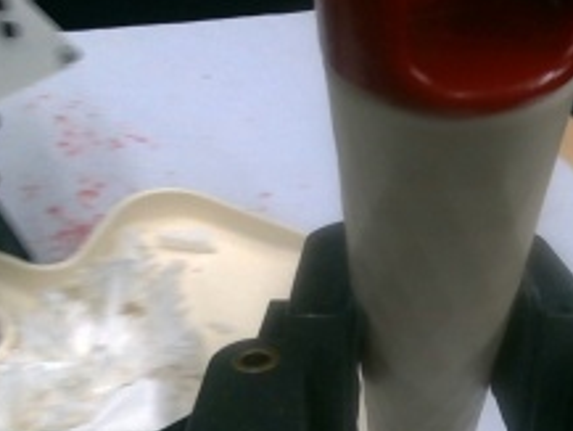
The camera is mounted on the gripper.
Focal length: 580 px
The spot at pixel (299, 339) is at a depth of 7.7 cm.
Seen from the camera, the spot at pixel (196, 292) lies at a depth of 27.6 cm.
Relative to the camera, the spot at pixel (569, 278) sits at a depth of 7.9 cm.
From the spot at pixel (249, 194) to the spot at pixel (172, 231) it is 5.4 cm.
